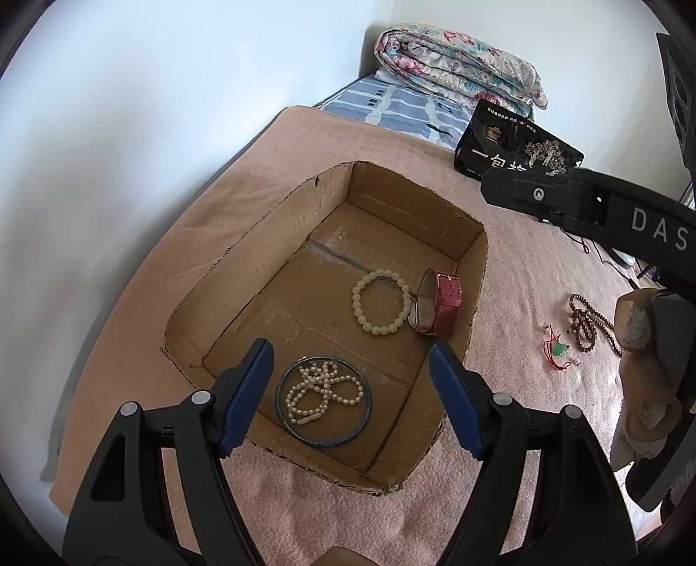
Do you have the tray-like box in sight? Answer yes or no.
Yes.
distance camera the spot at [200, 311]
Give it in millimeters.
164
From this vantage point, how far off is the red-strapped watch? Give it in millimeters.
188
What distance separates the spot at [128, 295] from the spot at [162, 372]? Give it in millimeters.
90
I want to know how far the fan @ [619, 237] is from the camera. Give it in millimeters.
No fan in this image.
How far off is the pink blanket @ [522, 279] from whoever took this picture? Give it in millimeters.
297
